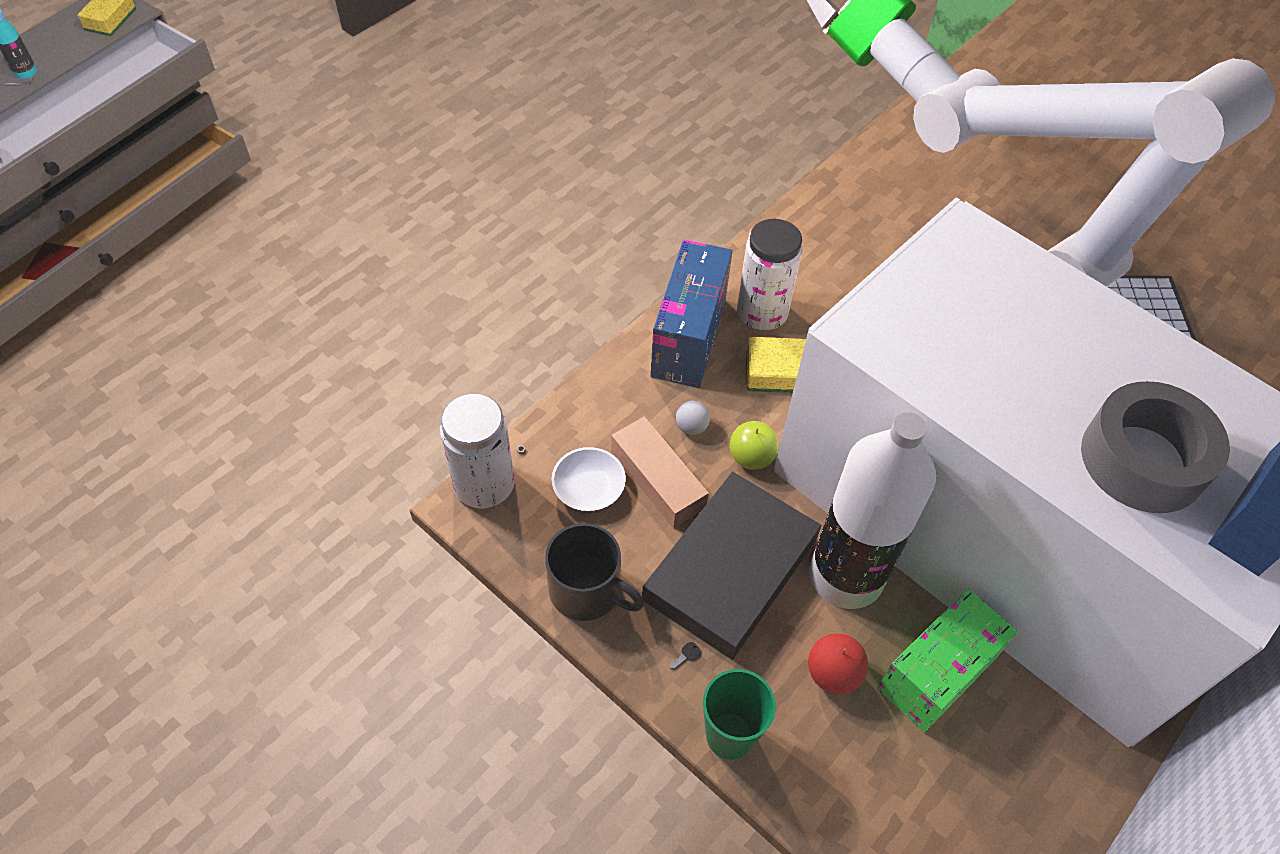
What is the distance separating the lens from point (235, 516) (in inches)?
85.86

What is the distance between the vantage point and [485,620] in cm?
206.9

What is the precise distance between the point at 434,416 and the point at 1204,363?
5.284ft

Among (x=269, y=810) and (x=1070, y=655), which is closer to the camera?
(x=1070, y=655)

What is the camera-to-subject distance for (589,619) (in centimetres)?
120.2

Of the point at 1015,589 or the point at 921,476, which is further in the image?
the point at 1015,589

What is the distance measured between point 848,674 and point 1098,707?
0.270m

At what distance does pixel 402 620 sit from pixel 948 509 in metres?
1.267

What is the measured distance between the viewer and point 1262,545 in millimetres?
924

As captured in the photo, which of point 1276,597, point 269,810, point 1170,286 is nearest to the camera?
point 1276,597

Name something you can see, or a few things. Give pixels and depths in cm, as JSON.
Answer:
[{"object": "cup", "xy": [737, 712], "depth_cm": 113.9}, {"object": "box", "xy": [690, 313], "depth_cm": 132.5}]

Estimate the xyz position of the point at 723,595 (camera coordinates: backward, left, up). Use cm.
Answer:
(-118.4, -9.2, -18.7)

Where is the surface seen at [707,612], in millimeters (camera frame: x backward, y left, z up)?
(-1173, -74, -203)

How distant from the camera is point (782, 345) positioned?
138.5 centimetres

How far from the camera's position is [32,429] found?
228.4 centimetres

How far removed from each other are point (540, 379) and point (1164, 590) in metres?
1.617

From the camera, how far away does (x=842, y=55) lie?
3050 mm

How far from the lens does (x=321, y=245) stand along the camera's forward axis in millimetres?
2597
